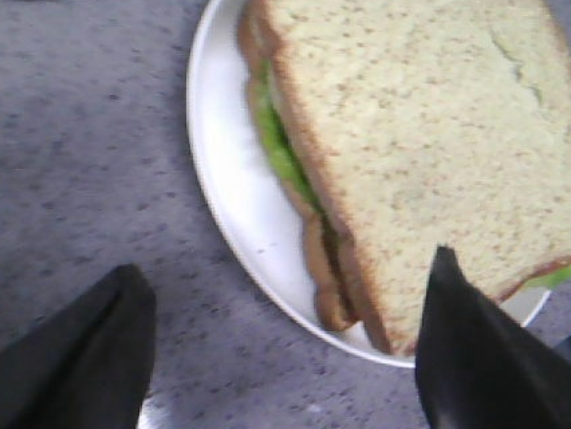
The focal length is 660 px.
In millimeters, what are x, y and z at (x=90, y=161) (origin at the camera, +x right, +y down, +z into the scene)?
(-68, -18, 230)

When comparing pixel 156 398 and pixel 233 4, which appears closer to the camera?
pixel 156 398

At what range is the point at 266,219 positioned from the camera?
0.820ft

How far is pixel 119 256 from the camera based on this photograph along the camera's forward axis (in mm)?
228

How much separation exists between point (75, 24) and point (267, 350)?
0.137 metres

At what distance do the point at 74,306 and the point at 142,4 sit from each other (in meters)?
0.179

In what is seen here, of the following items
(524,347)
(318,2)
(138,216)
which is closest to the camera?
(524,347)

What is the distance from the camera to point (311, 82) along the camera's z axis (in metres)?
0.212

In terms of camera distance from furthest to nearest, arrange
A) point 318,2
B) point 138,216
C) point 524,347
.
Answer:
point 138,216
point 318,2
point 524,347

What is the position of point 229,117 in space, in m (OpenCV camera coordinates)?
(-0.021, -0.037, 0.251)

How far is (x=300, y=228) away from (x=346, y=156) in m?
0.051

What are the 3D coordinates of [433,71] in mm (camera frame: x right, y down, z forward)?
(51, -49, 222)

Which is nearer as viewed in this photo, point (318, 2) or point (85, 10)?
point (318, 2)

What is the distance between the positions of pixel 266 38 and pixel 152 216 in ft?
0.245

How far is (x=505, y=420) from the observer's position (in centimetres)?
8.7

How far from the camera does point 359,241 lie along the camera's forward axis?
0.212 metres

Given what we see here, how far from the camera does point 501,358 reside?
0.295ft

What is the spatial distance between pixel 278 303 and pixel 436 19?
11.2 centimetres

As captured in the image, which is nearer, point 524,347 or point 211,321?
point 524,347

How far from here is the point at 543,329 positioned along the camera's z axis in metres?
0.304

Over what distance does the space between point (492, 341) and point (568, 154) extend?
161 millimetres

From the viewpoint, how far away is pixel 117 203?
23.1 centimetres

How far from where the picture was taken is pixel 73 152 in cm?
22.8
